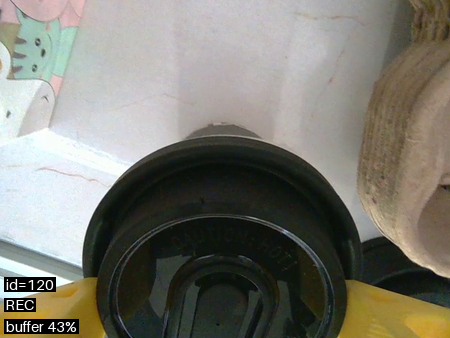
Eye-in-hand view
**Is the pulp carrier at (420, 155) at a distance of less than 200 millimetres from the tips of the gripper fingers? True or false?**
true

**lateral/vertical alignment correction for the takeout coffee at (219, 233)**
1 millimetre left and 26 millimetres up.

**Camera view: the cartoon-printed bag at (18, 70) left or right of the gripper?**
Looks like left.

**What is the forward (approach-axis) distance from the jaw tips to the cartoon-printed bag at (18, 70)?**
Estimated 83 millimetres.

